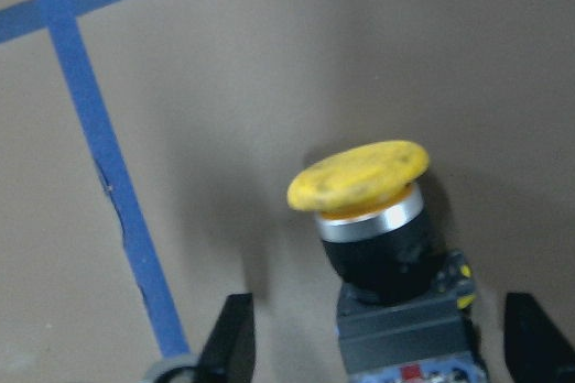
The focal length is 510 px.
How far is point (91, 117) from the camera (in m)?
0.163
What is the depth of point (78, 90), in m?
0.163
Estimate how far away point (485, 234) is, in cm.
15.4
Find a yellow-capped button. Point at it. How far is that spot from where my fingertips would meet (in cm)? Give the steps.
Where the fingertips would meet: pixel (382, 308), depth ≈ 16.0 cm
Yellow-capped button: pixel (366, 175), depth ≈ 12.4 cm
Ahead = object depth - fingertip depth = 12.4 - 16.0 = -3.6 cm
Right of the fingertips ≈ -0.7 cm
Down from the fingertips ≈ -4.6 cm
Distance = √(ahead² + right² + down²) = √((-3.6)² + (-0.7)² + (-4.6)²) = 5.9 cm
